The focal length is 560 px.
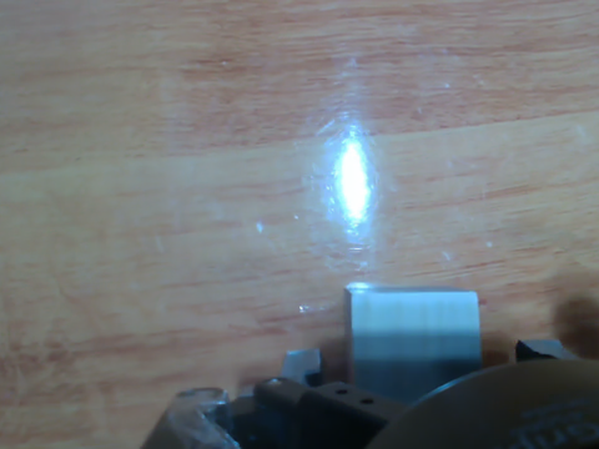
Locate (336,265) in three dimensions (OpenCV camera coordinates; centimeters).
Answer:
(1.7, 1.9, 26.5)

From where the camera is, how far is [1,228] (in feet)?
0.911

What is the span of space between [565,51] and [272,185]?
15.2cm

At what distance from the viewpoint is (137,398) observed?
0.267m

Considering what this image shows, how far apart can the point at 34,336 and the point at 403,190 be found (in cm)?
18.8

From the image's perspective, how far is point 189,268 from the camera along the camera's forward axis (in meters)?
0.270

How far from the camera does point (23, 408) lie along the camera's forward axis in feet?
0.887

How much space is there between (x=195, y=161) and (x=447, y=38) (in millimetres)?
134

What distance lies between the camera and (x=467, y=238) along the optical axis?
26.2cm

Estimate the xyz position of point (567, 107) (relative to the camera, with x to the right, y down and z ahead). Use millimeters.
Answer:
(126, -55, 263)

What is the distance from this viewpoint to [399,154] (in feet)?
0.876

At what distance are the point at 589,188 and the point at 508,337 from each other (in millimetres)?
79

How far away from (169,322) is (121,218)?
5.5 cm

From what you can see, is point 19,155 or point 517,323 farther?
point 19,155

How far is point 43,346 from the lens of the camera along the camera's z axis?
0.272 m

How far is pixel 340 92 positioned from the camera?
0.271 meters

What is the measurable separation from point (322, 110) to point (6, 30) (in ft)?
0.528

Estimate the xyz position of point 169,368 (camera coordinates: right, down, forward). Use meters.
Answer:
(-0.061, 0.068, 0.267)

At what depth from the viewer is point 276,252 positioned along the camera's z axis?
0.878 feet

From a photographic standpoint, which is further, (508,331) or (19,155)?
(19,155)

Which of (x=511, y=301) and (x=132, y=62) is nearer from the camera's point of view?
(x=511, y=301)
